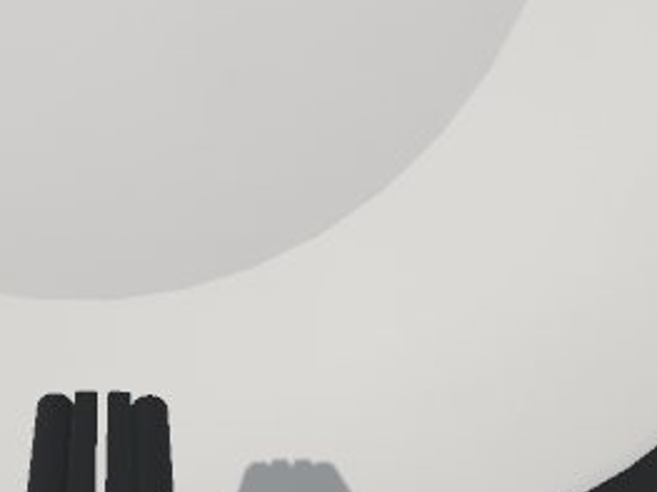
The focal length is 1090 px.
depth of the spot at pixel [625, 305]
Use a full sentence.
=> Measured from the camera, the spot at pixel [625, 305] is 0.154 m away.
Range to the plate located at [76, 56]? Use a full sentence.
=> Relative to the camera, the plate located at [76, 56] sits at a depth of 0.140 m.
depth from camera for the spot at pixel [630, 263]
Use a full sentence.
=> The spot at pixel [630, 263] lies at roughly 0.153 m from the camera.
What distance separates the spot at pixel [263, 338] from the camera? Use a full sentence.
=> The camera is separated from the spot at pixel [263, 338] by 0.159 m.
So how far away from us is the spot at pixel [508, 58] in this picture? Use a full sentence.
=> The depth of the spot at pixel [508, 58] is 0.150 m.
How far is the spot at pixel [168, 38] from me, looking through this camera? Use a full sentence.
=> In this image, the depth of the spot at pixel [168, 38] is roughly 0.141 m.
